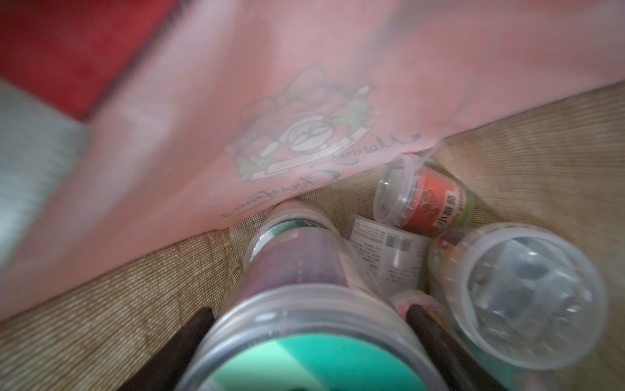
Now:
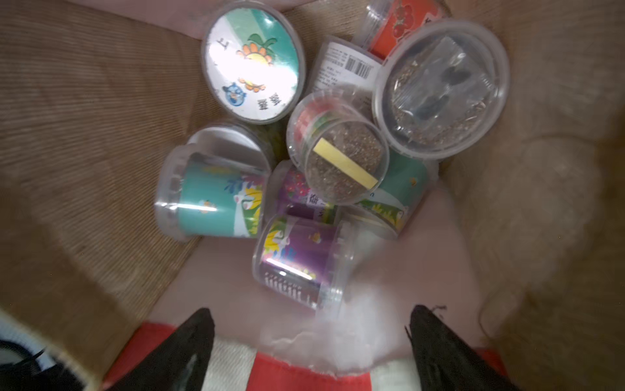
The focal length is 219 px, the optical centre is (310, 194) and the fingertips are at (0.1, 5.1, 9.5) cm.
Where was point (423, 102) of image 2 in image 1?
[507, 298]
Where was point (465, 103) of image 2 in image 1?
[555, 297]
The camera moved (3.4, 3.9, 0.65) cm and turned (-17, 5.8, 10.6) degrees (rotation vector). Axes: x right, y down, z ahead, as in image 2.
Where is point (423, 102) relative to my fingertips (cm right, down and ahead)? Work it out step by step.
Match in image 1: (507, 298)
Lens distortion: small, but non-square pixels can throw off triangulation
Depth by eye ≈ 13.4 cm
Right of the camera ≈ 6.9 cm
Down from the camera ≈ -5.2 cm
Offset = (right, down, depth) − fingertips = (6.9, -5.2, 13.4) − (0.1, 5.1, 9.5) = (6.8, -10.3, 3.9) cm
Between the fingers? no
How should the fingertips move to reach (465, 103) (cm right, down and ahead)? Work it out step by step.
Match in image 1: (555, 297)
Lens distortion: small, but non-square pixels can throw off triangulation
Depth by eye ≈ 13.0 cm
Right of the camera ≈ 9.2 cm
Down from the camera ≈ -5.0 cm
Offset = (right, down, depth) − fingertips = (9.2, -5.0, 13.0) − (0.1, 5.1, 9.5) = (9.1, -10.1, 3.5) cm
Between the fingers? no
